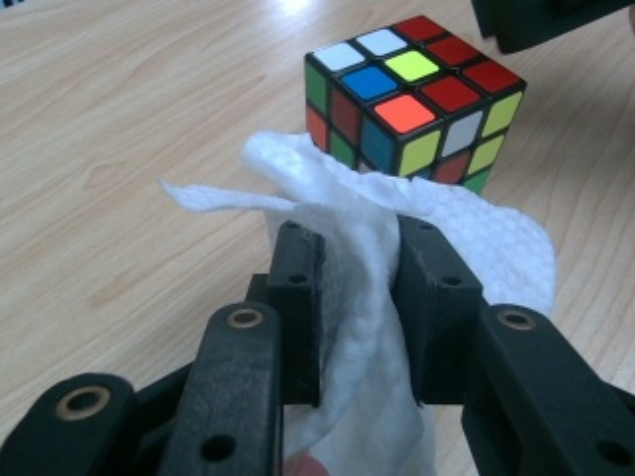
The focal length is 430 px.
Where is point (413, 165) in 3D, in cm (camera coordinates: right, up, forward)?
(3.1, 2.3, 13.9)

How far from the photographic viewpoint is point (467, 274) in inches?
2.79

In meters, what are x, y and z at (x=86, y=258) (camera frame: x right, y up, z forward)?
(-0.093, -0.008, 0.171)

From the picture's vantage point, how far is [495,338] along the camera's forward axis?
0.062 meters

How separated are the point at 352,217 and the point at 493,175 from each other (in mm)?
134

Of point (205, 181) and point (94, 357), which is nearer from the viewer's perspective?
point (94, 357)

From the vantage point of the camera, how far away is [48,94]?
23.5cm

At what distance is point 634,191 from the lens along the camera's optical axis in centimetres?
19.1

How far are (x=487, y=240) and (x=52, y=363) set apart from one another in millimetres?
144

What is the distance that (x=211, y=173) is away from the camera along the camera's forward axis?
0.652 feet

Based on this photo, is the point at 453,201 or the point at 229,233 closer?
the point at 453,201

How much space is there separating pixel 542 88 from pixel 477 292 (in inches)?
8.47

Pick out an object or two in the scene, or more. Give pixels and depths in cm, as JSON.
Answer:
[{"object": "crumpled white wipe", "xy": [360, 215], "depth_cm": 8.6}, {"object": "cube", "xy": [411, 100], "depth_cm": 13.7}]

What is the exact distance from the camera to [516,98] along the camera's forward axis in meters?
0.144

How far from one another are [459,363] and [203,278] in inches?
4.53

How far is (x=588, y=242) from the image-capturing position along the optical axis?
17.5cm

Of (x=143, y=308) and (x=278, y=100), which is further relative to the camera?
(x=278, y=100)

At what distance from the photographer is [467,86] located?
0.464ft
